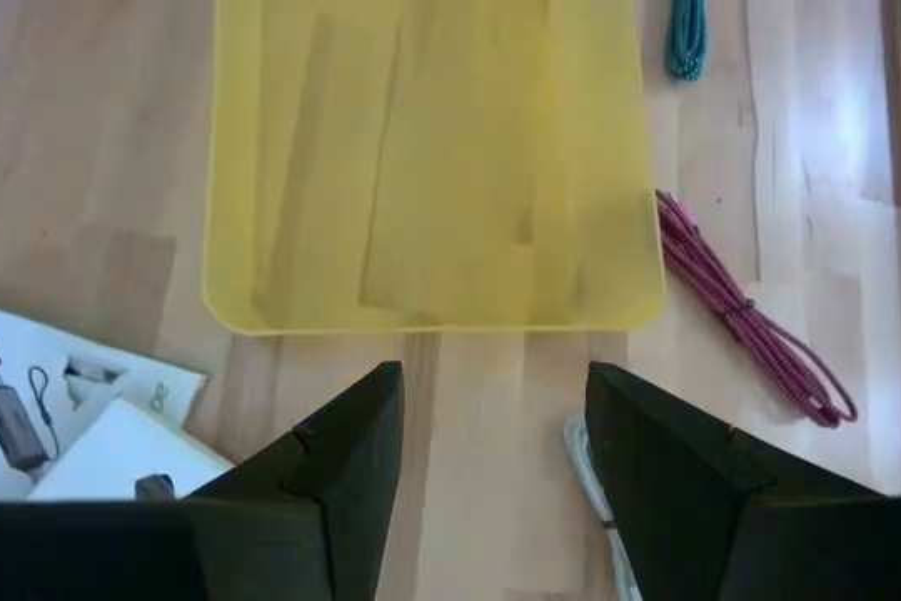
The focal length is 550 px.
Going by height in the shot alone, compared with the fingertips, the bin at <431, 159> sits higher.
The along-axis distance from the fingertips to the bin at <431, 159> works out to 20.1cm.
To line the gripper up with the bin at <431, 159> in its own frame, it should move 2.3cm to the left and 2.2cm up.
